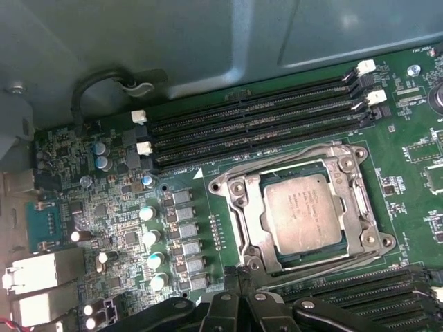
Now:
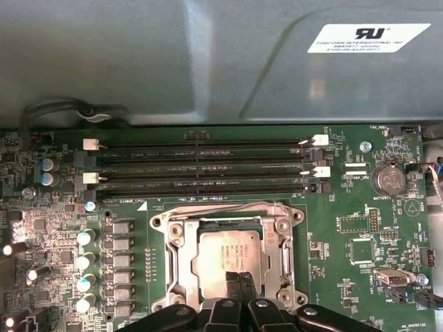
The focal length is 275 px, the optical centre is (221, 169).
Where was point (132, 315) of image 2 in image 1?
[208, 288]
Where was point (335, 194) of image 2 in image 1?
[394, 124]
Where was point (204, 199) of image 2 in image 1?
[259, 155]
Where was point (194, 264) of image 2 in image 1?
[263, 220]
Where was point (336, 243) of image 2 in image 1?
[409, 175]
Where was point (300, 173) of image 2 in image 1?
[352, 108]
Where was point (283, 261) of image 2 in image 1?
[357, 200]
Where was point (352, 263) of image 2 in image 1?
[434, 192]
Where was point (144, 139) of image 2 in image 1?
[187, 108]
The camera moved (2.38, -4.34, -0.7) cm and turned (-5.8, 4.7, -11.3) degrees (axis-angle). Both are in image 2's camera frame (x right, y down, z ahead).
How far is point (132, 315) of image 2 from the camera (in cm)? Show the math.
Match in image 1: (208, 288)
Lens distortion: small
With the camera's turn undone = (208, 288) rotated by (5.8, -4.7, 11.3) degrees = (166, 251)
Disparity in y = 251 − 315 = -64 px
Pixels from centre = 251 − 169 = 82 px
Depth = (focal length × move down − pixels from centre × move ahead) ÷ disparity = (275 × (-4.34) − 82 × (-0.7)) ÷ (-64) = (-1193.5 − (-57.4)) ÷ (-64) = -1136.1 ÷ (-64) = 17.8 cm
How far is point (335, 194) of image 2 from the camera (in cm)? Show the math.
Match in image 1: (394, 124)
Lens distortion: small
With the camera's turn undone = (394, 124) rotated by (5.8, -4.7, 11.3) degrees = (374, 130)
Disparity in y = 130 − 194 = -64 px
Pixels from centre = 130 − 169 = -39 px
Depth = (focal length × move down − pixels from centre × move ahead) ÷ disparity = (275 × (-4.34) − (-39) × (-0.7)) ÷ (-64) = (-1193.5 − 27.3) ÷ (-64) = -1220.8 ÷ (-64) = 19.1 cm
